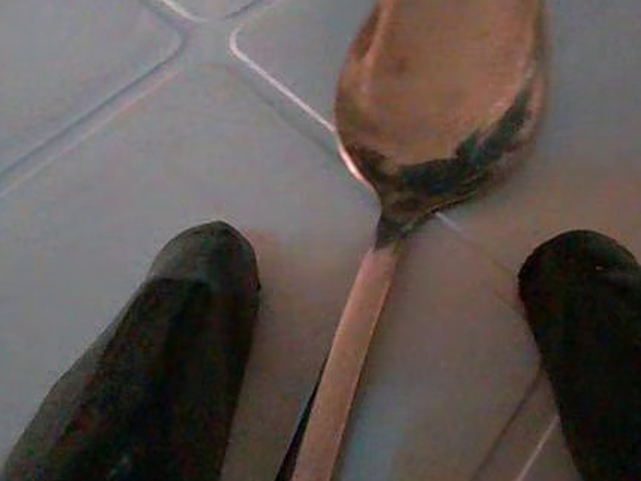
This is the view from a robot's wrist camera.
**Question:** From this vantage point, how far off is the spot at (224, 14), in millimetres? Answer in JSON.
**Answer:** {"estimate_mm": 144}

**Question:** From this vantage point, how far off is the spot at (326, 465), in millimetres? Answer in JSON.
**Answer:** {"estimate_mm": 87}

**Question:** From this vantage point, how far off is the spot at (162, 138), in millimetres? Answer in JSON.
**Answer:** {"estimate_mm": 126}

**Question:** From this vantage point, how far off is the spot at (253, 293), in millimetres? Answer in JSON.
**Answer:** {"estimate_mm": 95}

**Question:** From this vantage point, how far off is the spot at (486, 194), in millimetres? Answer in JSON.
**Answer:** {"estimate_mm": 113}

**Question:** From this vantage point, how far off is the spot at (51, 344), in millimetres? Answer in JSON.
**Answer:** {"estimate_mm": 103}

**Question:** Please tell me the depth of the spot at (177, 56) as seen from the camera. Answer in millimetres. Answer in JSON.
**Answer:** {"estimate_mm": 138}

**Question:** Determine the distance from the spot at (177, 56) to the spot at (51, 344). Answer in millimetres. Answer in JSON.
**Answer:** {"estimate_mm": 70}

